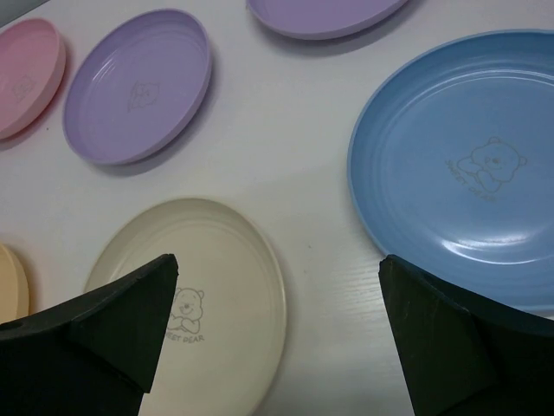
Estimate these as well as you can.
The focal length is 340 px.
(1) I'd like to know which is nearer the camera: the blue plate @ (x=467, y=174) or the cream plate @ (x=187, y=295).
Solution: It's the blue plate.
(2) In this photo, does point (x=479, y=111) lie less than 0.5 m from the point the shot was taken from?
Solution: Yes.
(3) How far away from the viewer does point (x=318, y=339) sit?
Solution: Looks like 24.7 cm.
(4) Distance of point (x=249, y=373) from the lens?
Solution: Somewhere near 25.1 cm.
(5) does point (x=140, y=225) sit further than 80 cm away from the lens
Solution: No.
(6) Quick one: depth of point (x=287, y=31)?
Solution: Approximately 32.5 cm.
